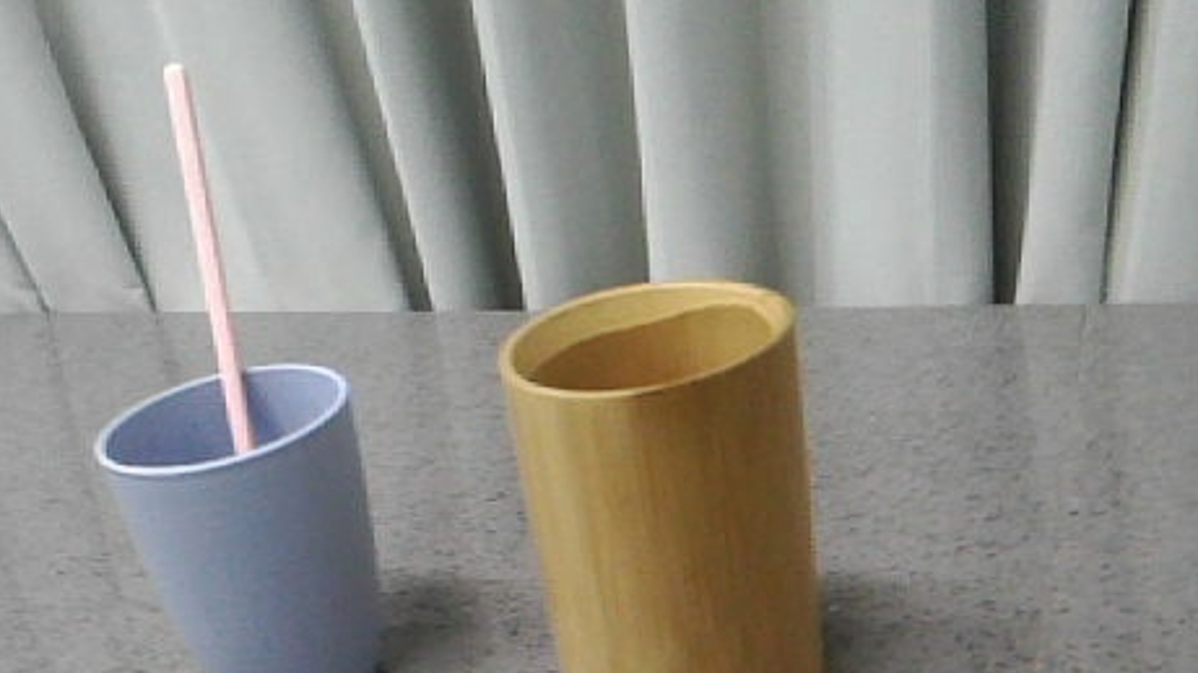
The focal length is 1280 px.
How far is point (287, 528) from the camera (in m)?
0.385
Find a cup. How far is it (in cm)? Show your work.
Location: (255, 541)
Edge pixels: (159, 591), (366, 499)
Span in the image = sqrt((366 - 159)**2 + (591 - 499)**2) = 227 px
Physical span ~ 6.9 cm
Distance from the camera = focal length * physical span / span in the image = 1280 * 6.9 / 227 = 38.9 cm
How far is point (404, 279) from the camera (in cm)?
81.5
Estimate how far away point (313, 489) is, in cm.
38.7
